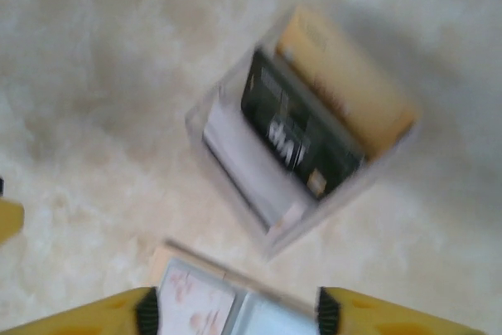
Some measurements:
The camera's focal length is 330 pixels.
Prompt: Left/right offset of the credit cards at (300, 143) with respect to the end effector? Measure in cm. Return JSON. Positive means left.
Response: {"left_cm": -3.7}

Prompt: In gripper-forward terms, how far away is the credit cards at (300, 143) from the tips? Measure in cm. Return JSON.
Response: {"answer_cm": 11.5}

